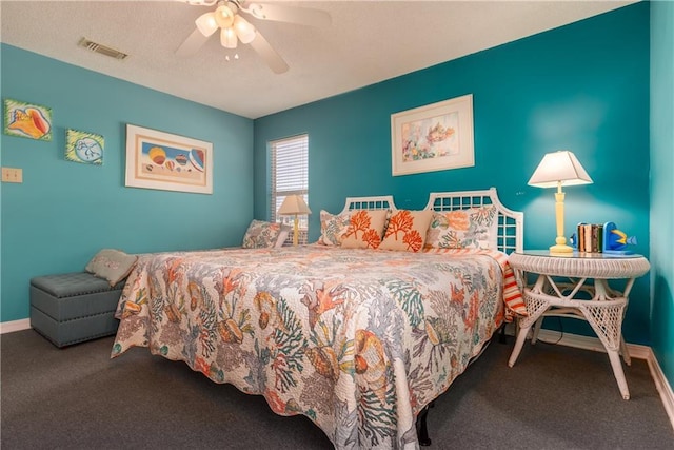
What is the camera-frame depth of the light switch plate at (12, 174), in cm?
274.5
